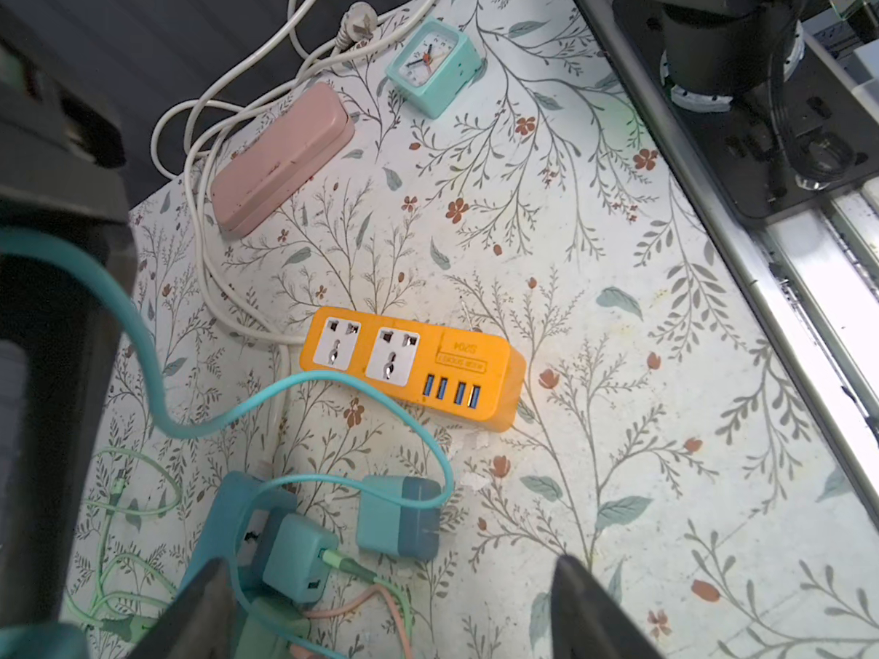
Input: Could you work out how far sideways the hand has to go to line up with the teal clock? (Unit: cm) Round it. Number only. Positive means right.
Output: 4
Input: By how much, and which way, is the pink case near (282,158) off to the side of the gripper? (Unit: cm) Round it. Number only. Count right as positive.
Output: -10
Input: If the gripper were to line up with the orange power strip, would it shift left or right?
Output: right
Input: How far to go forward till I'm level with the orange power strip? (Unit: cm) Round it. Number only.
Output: 20
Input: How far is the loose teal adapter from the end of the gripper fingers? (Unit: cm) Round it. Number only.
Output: 20
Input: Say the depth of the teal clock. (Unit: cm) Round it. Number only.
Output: 41
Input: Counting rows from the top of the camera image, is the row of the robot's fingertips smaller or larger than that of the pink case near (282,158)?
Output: larger
